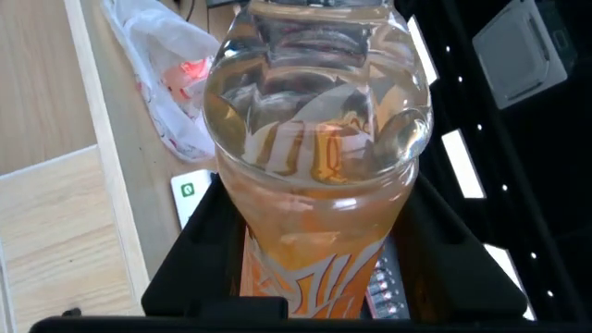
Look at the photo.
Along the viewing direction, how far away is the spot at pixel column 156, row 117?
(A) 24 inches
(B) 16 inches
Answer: B
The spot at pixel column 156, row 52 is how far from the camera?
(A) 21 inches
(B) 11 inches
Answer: A
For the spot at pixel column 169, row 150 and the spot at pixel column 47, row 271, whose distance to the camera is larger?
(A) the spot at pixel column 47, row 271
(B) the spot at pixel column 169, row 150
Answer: B
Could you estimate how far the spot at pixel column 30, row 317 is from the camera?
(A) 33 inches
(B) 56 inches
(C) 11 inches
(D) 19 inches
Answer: C
